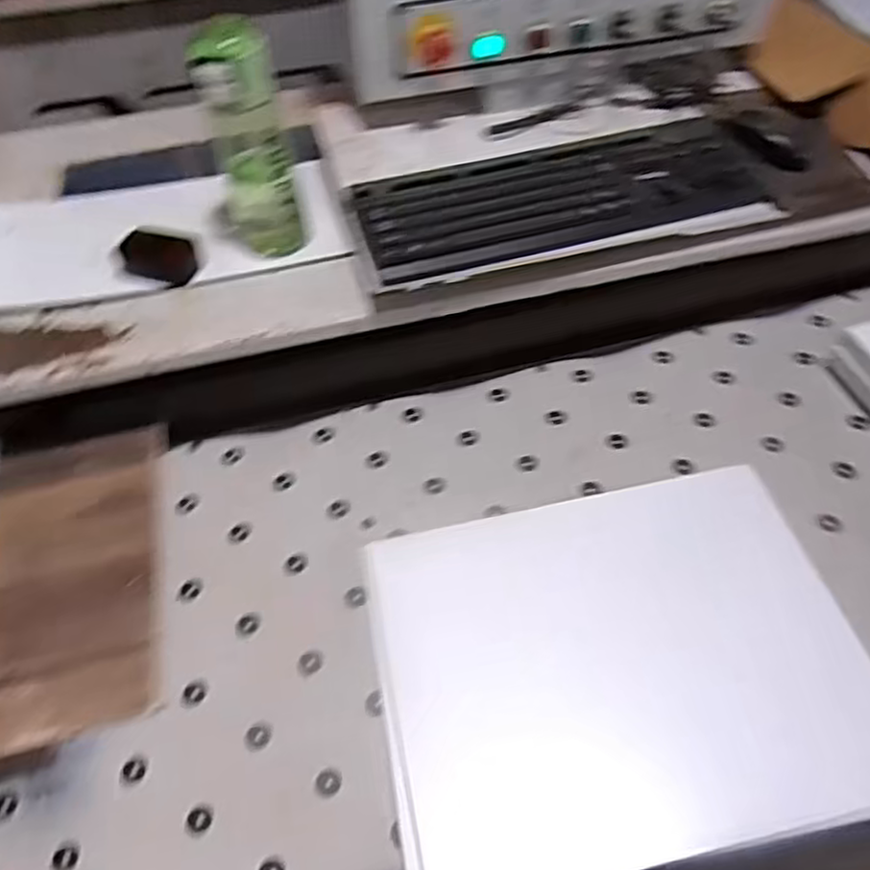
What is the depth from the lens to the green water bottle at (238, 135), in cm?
71.5
